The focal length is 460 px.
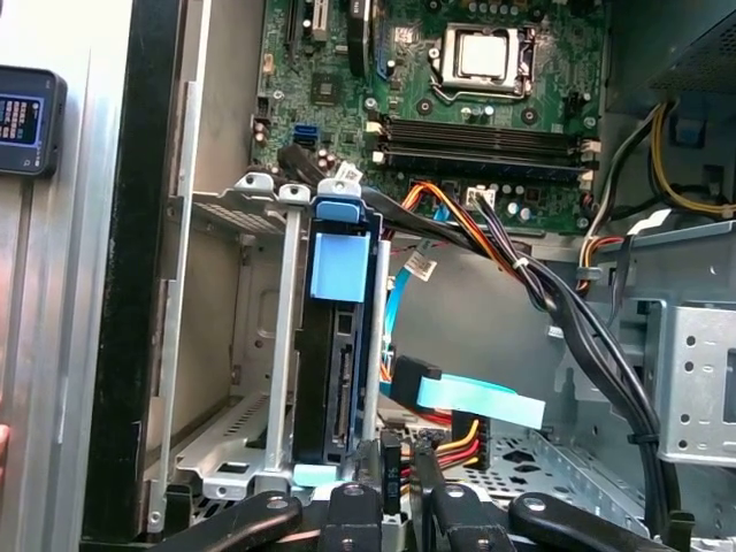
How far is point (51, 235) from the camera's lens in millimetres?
339

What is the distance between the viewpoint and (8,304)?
0.339 m

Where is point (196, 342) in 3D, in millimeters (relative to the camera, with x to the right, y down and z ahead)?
(-96, 34, 252)

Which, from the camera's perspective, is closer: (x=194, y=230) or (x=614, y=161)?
(x=194, y=230)

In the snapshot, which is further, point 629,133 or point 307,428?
point 629,133

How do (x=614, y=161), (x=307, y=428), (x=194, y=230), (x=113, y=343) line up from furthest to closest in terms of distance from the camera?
1. (x=614, y=161)
2. (x=194, y=230)
3. (x=307, y=428)
4. (x=113, y=343)

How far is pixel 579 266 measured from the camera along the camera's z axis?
306 mm

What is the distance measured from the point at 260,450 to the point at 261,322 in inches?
5.31

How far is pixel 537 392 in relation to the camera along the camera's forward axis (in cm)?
33.9

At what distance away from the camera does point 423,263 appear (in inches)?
11.16

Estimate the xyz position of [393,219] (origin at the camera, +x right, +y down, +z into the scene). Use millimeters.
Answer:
(15, -35, 260)

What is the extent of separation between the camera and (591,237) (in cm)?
30.6

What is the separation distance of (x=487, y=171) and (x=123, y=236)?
22.9cm

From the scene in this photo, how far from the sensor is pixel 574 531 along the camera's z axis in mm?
96

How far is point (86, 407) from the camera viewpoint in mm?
339

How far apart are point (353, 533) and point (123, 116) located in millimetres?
158

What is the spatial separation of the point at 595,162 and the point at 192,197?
0.848ft

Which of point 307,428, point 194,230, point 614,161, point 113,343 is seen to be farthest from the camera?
point 614,161

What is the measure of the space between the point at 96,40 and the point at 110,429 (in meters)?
0.316

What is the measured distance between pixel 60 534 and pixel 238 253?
25.1 cm

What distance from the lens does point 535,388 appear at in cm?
33.9

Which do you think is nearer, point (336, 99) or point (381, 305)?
point (381, 305)

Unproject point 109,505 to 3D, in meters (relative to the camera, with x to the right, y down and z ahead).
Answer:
(-0.093, 0.081, 0.162)
